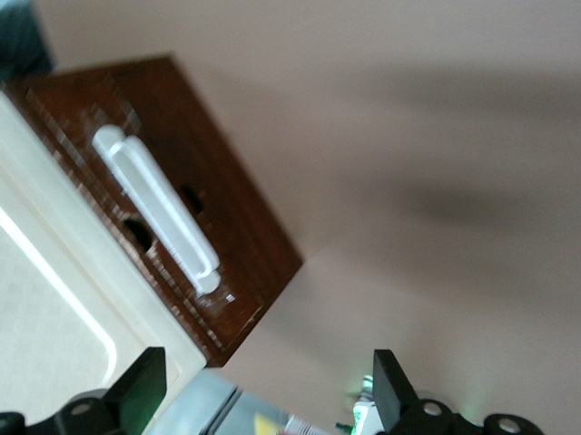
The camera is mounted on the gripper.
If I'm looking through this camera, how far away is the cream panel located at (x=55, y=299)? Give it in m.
0.309 metres
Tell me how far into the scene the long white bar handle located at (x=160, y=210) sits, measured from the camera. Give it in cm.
37.7 centimetres
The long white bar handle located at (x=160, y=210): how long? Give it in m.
0.213 metres
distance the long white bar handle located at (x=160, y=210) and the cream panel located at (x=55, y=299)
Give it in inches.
4.9 inches
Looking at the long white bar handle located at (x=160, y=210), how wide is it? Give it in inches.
1.6 inches
